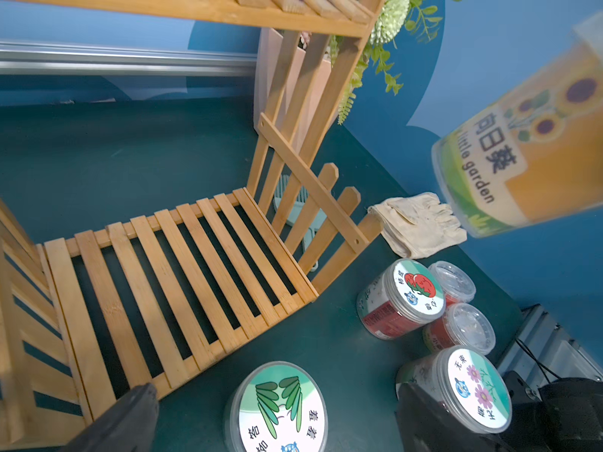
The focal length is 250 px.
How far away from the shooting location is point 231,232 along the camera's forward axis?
37.1 cm

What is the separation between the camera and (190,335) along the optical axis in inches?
10.24

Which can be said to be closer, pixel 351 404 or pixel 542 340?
pixel 351 404

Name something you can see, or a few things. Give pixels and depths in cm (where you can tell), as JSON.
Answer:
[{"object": "orange sunflower label", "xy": [545, 149]}, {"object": "shelf", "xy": [173, 273], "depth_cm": 29.2}, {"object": "green-leaf lid", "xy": [281, 406], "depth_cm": 20.2}]

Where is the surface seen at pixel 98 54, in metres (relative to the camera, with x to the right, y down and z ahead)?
(-0.316, -0.248, 0.383)

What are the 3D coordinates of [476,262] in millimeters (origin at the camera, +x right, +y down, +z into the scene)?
(392, 80, 614)

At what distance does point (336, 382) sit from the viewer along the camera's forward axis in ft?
1.030

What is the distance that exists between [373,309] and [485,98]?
0.453 m

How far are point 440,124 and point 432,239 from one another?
23.9 cm

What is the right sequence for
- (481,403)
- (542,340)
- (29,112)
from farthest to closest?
(542,340), (29,112), (481,403)

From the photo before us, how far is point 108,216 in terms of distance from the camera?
319 mm

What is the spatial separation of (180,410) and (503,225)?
29.8 centimetres

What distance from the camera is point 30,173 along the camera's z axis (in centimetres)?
31.1

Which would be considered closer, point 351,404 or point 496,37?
point 351,404

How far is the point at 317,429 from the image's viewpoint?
20.2cm

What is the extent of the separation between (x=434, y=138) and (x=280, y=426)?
0.616 m

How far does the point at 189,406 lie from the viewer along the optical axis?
23.9 cm

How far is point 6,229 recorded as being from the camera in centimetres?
18.4
